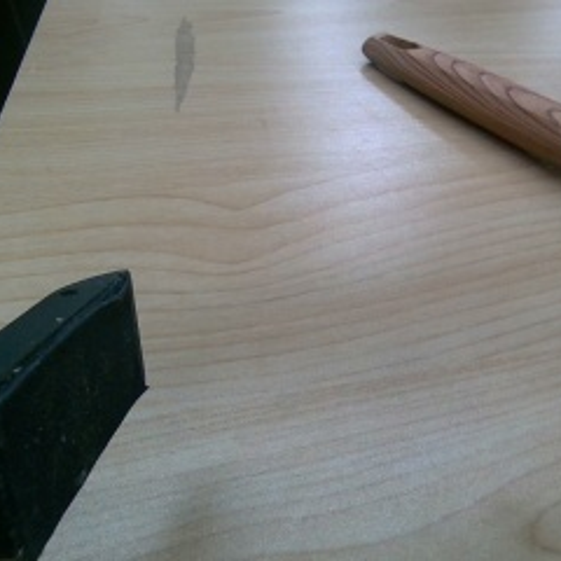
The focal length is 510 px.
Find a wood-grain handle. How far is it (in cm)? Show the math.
Pixel: (527, 120)
Opposite edges: (477, 121), (499, 77)
Span in the image = sqrt((499 - 477)**2 + (121 - 77)**2) = 49 px
Physical span ~ 1.8 cm
Distance = focal length * physical span / span in the image = 510 * 1.8 / 49 = 18.7 cm
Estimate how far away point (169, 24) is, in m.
0.265
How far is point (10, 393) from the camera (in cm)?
5.7
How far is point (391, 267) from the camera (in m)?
0.159
